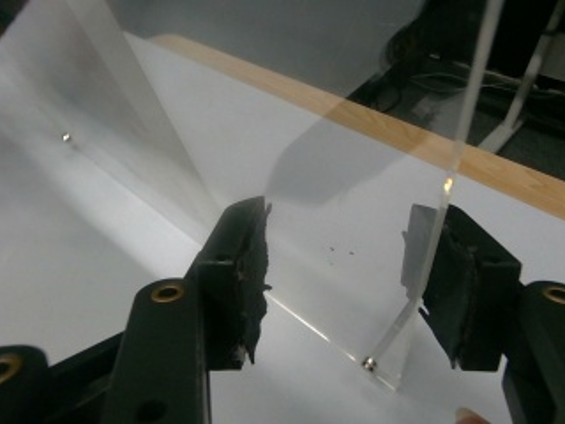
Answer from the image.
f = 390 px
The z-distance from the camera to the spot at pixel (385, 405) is 0.185 m.
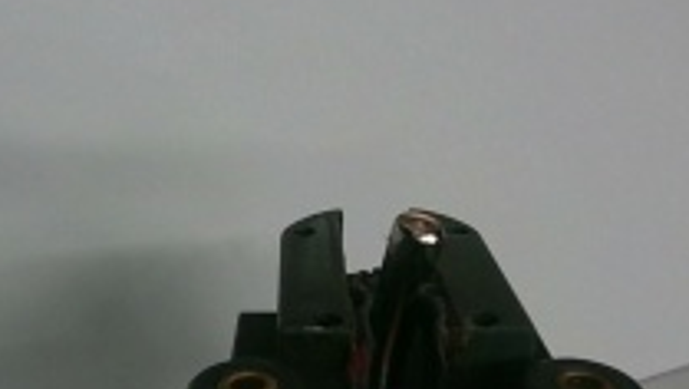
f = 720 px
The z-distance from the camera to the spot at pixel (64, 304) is 0.122 m.
